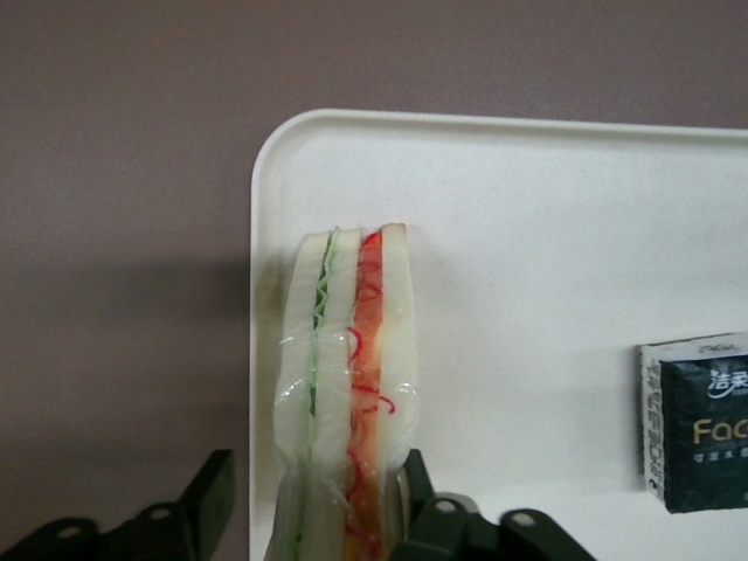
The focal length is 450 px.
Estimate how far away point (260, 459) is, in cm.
22.3
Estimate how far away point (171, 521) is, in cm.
10.0
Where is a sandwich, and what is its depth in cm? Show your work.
Position in the image: (350, 374)
Endpoints: (276, 389), (416, 396)
Size in the image = √((416 - 276)² + (396 - 389)²) = 140 px
Physical size ≈ 4.4 cm
Distance = focal length · physical size / size in the image = 450 · 4.4 / 140 = 14.1 cm
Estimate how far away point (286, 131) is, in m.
0.203
